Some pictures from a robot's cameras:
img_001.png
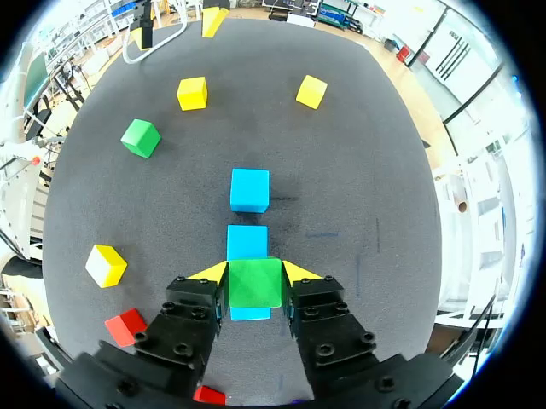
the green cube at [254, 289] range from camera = 9.2 centimeters
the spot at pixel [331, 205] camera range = 17.6 centimeters
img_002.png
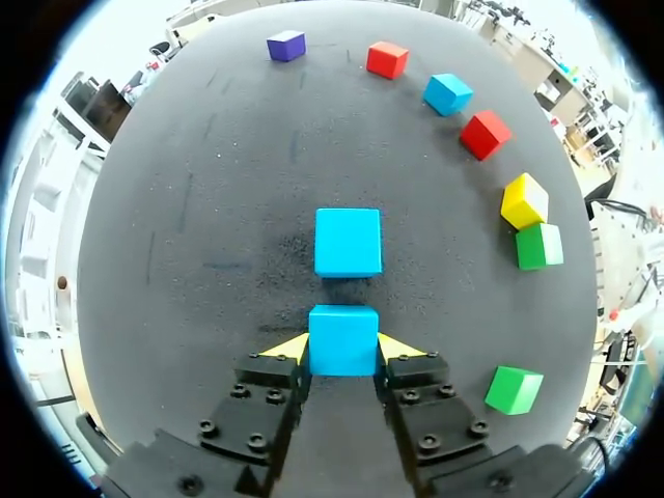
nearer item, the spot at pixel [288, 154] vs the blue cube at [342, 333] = the blue cube at [342, 333]
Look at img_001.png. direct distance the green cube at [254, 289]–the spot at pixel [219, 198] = 9.7 centimeters
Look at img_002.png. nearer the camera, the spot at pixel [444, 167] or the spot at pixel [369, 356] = the spot at pixel [369, 356]
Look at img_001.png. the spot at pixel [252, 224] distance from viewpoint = 16.4 centimeters
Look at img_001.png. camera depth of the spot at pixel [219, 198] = 16.7 centimeters
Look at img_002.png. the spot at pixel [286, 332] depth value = 11.7 centimeters
